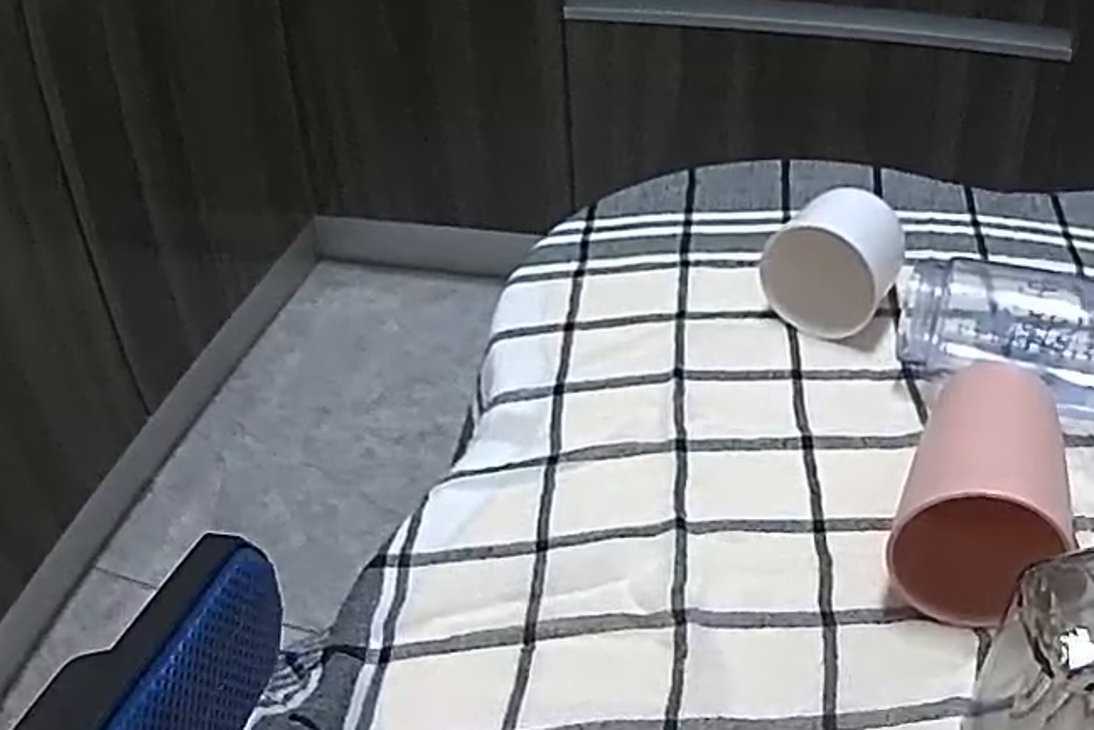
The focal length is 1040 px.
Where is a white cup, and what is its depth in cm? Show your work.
Location: (833, 265)
Endpoints: (783, 317), (890, 210)
Apparent size = sqrt((890 - 783)^2 + (317 - 210)^2) = 151 px
Physical size ≈ 8.3 cm
Depth = focal length * physical size / apparent size = 1040 * 8.3 / 151 = 57.2 cm
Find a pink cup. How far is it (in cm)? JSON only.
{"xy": [983, 508], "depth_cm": 38.4}
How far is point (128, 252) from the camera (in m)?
1.001
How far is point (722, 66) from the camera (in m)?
1.208
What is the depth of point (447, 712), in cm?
36.0
